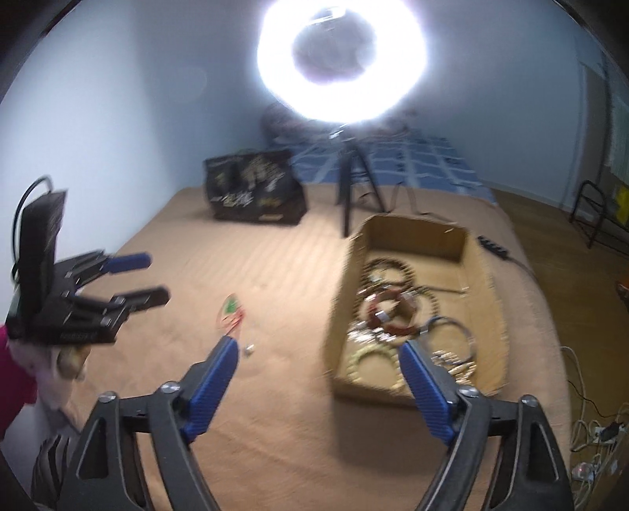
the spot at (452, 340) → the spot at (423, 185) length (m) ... 0.52
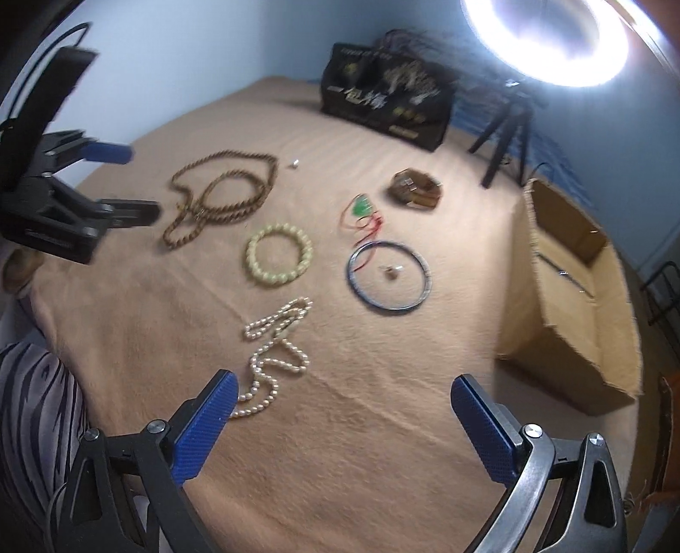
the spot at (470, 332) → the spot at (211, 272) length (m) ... 0.22
